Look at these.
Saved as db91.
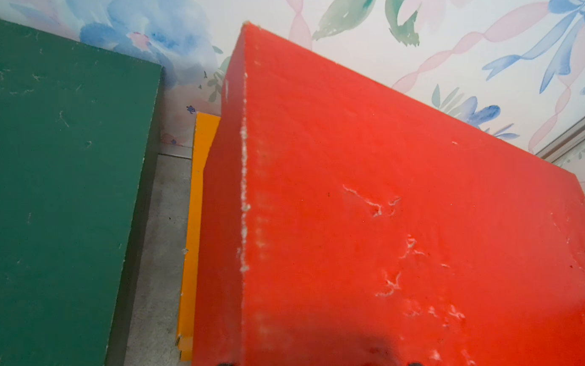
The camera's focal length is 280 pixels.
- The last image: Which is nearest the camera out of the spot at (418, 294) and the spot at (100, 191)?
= spot at (418, 294)
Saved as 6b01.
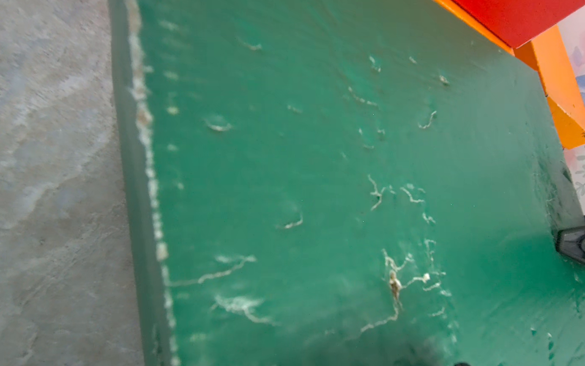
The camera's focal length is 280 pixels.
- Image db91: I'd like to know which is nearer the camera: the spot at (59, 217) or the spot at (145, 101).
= spot at (59, 217)
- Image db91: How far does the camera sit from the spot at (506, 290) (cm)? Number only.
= 13.6
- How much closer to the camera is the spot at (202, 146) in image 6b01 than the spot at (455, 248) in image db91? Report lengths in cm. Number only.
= 6.1
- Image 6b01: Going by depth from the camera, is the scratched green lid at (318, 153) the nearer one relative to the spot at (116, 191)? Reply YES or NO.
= YES
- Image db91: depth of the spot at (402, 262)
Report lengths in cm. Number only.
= 11.0
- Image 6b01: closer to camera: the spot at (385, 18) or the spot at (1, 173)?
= spot at (385, 18)
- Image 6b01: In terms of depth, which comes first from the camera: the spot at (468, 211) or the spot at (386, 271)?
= spot at (386, 271)
